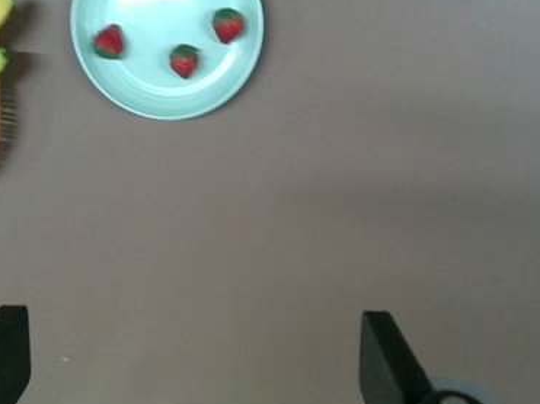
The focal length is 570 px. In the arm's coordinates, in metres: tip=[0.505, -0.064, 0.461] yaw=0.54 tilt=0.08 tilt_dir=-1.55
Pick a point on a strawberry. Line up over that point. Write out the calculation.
Strawberry: at (229, 21)
Spot straight below the gripper: (238, 120)
Offset right in the image ≈ -0.007 m
Offset up in the image ≈ 0.107 m
Image right, in the arm's axes = (cos(yaw), sin(yaw)) = (cos(0.54), sin(0.54)) = (0.858, 0.514)
Image up, in the arm's axes = (-sin(yaw), cos(yaw)) = (-0.514, 0.858)
Move = offset right * image right + offset up * image up = -0.007 * (0.858, 0.514) + 0.107 * (-0.514, 0.858) = (-0.061, 0.088) m
Goal = tip + move = (0.505, -0.064) + (-0.061, 0.088) = (0.444, 0.024) m
Length of the move = sqrt((-0.061)^2 + 0.088^2) = 0.107 m
Lined up before the move (within 0.02 m)? 0.107 >= 0.02, so no
